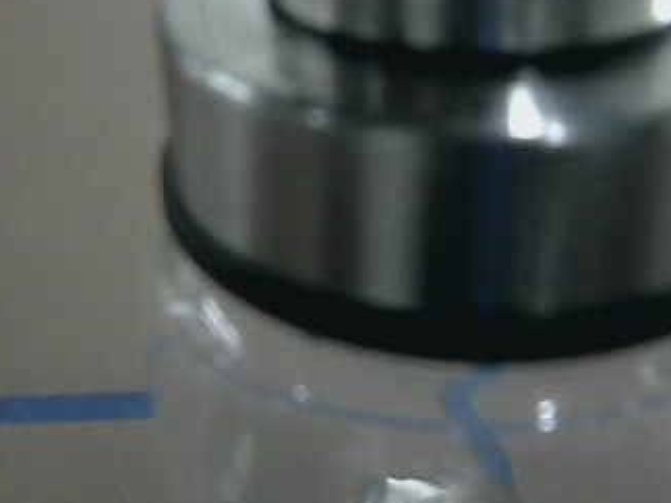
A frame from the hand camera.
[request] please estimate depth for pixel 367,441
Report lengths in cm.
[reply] about 26.4 centimetres
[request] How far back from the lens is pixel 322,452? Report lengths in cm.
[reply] about 26.2 centimetres
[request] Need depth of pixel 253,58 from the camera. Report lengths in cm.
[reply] about 33.3 centimetres
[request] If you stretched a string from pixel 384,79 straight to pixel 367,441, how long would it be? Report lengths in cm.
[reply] about 12.0 centimetres
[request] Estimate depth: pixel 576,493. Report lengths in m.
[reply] about 0.257 metres
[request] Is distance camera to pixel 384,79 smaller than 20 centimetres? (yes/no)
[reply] no
